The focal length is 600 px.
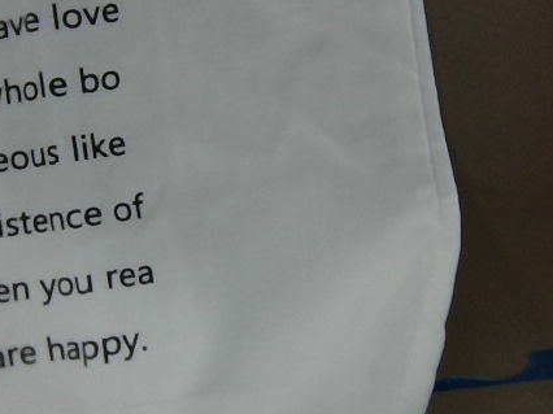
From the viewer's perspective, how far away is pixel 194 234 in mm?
206

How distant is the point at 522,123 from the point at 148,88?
0.126 metres

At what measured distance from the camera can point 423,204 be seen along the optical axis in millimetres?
195

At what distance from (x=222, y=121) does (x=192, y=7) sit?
0.040 metres

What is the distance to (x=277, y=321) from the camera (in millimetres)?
203

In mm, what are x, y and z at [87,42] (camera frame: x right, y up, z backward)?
(-65, 56, -206)

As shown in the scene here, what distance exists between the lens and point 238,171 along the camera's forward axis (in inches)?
7.98

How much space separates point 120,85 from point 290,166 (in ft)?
0.212

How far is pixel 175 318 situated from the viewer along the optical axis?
20.8 cm

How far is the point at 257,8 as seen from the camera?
0.655 ft

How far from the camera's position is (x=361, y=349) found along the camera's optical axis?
18.9cm

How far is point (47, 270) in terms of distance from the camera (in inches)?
8.33

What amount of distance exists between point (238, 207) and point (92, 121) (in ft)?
0.190

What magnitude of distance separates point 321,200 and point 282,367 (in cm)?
5.6

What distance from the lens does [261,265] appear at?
203 millimetres

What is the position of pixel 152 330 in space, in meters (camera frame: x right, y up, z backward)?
(-0.042, -0.042, -0.209)

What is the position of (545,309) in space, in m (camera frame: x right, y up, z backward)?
(0.089, -0.034, -0.197)

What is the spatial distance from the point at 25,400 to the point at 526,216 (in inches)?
7.17
